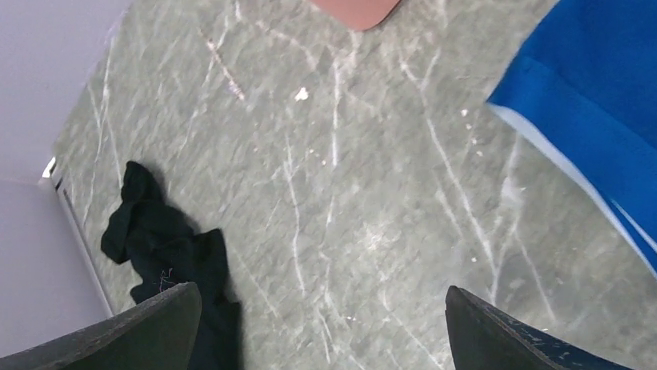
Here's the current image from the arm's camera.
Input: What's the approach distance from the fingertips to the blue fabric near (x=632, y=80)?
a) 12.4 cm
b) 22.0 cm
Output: a) 12.4 cm
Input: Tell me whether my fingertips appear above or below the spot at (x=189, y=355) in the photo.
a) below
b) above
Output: b) above
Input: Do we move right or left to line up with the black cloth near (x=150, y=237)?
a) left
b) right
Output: a) left
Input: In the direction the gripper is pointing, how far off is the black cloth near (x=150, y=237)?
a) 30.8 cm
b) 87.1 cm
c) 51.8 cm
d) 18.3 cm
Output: d) 18.3 cm
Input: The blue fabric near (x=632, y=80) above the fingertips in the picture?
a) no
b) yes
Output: b) yes
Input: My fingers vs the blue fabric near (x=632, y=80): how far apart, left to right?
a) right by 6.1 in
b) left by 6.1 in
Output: a) right by 6.1 in
